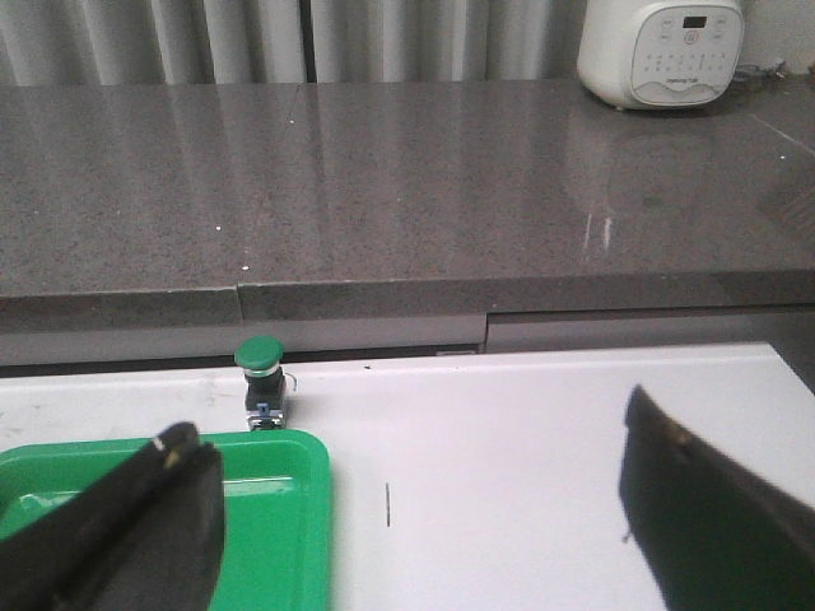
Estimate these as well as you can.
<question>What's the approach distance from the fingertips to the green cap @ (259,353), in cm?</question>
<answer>About 35.8 centimetres.</answer>
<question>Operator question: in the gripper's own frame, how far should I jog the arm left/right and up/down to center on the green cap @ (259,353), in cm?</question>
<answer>Shift 12.3 centimetres to the left and 15.4 centimetres down.</answer>
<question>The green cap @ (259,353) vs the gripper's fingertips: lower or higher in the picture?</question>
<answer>In the picture, the green cap @ (259,353) appears higher than the gripper's fingertips.</answer>
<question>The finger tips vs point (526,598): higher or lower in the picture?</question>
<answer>In the picture, the finger tips appear higher than point (526,598).</answer>
